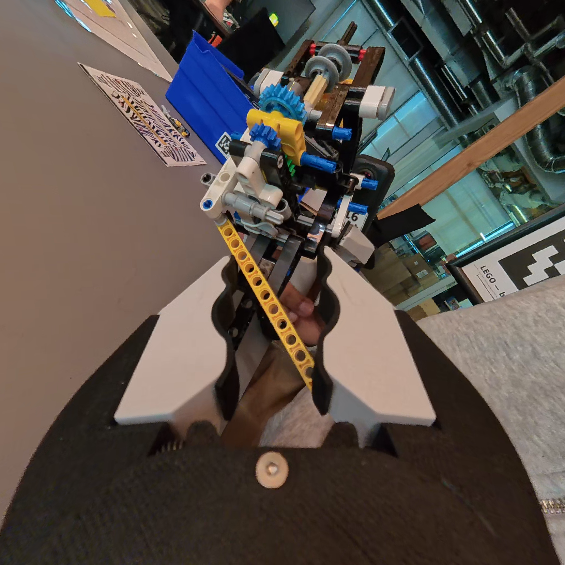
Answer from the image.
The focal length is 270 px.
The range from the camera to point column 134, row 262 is 21.2 centimetres.
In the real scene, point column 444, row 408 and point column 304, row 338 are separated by 18.5 centimetres, point to point.
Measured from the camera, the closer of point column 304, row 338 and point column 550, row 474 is point column 550, row 474.
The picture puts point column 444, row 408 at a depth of 6.6 centimetres.
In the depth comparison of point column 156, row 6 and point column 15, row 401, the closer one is point column 15, row 401.
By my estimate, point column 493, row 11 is 325.6 centimetres from the camera.
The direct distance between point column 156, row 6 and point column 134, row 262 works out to 536.1 centimetres.
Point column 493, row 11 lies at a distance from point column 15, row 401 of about 516.9 centimetres.
